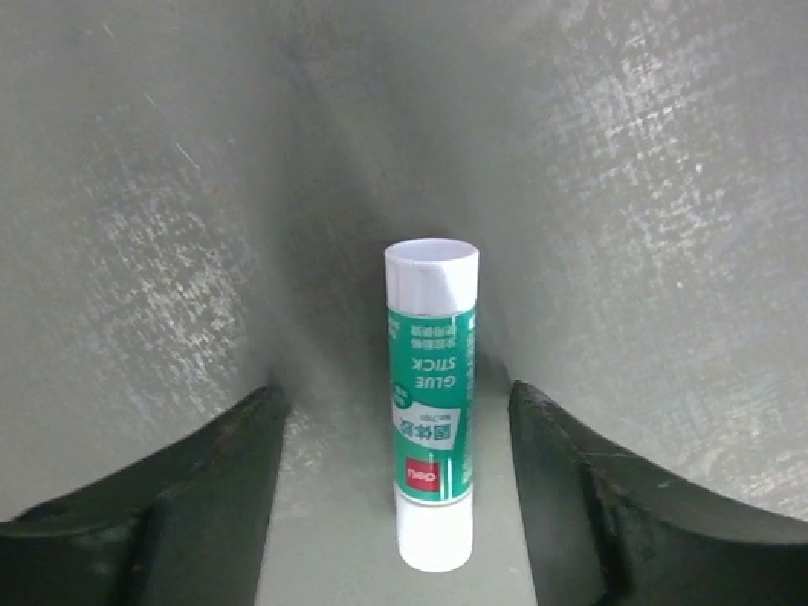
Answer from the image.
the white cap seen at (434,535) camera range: 15 centimetres
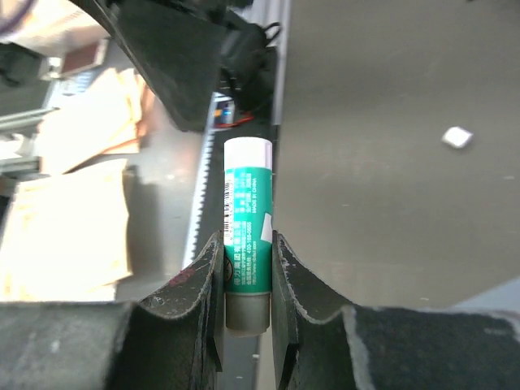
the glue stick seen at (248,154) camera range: 12 centimetres
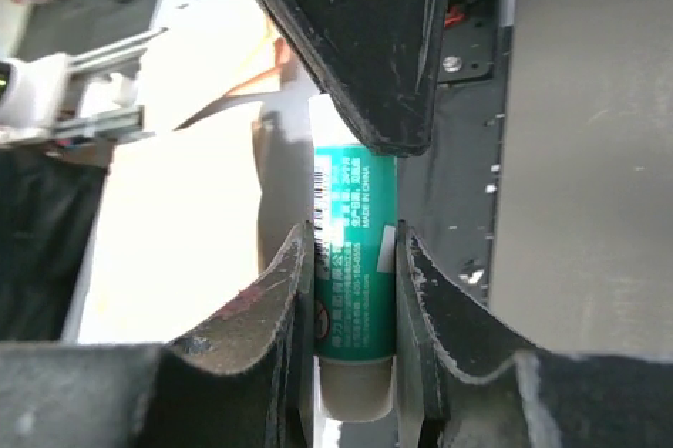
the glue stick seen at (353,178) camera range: 12 centimetres
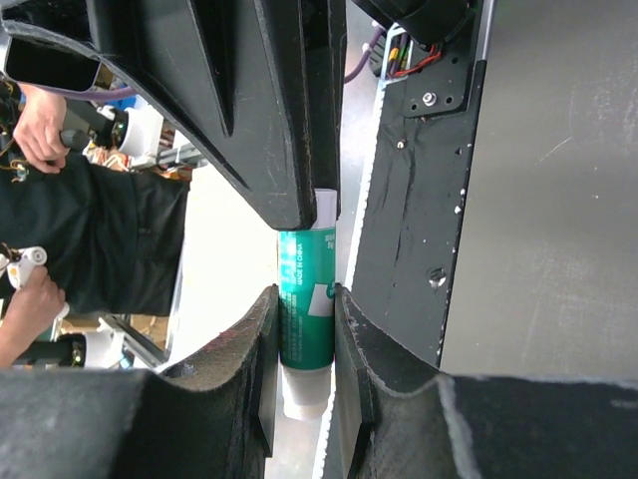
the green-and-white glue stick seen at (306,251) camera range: 12 centimetres
